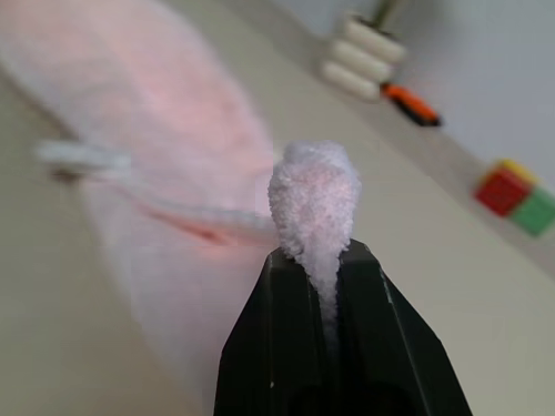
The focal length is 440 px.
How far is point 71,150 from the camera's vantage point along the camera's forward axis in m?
0.207

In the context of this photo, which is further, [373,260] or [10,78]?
[10,78]

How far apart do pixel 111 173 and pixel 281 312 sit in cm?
16.9

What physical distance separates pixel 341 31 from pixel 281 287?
0.539 m

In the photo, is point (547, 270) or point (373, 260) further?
point (547, 270)

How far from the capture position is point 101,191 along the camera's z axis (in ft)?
0.674

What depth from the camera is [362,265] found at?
7.3 cm

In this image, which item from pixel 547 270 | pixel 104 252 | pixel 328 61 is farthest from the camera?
pixel 328 61

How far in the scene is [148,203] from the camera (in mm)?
198

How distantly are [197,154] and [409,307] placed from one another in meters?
0.191

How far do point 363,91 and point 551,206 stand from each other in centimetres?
25.8

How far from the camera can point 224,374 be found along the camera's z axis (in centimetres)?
6.1

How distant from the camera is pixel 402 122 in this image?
58.8 centimetres

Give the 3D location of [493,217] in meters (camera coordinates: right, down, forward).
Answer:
(0.226, 0.010, 0.460)

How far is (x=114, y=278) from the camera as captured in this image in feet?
0.577

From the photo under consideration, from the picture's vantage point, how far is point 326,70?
0.561 meters

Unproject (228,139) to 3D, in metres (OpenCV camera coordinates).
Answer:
(-0.030, -0.042, 0.269)

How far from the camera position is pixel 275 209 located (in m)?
0.086

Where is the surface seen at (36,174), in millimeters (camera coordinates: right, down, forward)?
(-114, -16, 203)

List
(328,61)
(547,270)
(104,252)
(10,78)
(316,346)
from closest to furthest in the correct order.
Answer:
(316,346), (104,252), (10,78), (547,270), (328,61)

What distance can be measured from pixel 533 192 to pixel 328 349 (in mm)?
490

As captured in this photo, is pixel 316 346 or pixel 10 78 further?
pixel 10 78

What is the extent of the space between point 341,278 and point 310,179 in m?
0.022
